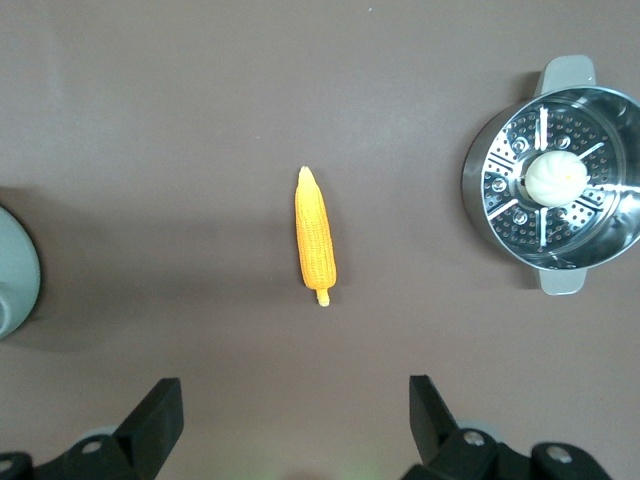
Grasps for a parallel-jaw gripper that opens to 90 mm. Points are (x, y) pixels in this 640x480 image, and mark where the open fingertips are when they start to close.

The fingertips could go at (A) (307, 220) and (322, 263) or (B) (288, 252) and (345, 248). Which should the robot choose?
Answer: B

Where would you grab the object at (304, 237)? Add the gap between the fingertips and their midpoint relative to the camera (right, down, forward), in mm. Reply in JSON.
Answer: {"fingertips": [[292, 241], [337, 234]], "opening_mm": 69, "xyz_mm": [-11, -6, 583]}

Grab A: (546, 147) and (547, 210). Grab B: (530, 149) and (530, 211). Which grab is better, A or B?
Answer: A

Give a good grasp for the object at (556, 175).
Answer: [[547, 210], [556, 146]]

